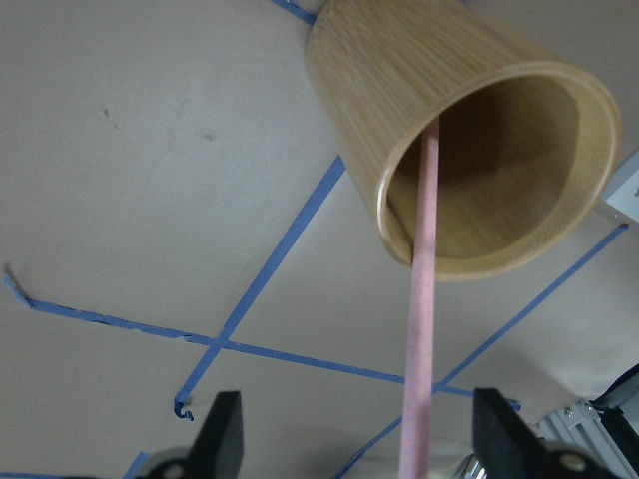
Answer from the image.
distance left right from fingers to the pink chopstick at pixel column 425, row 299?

Roughly 20 mm to the right.

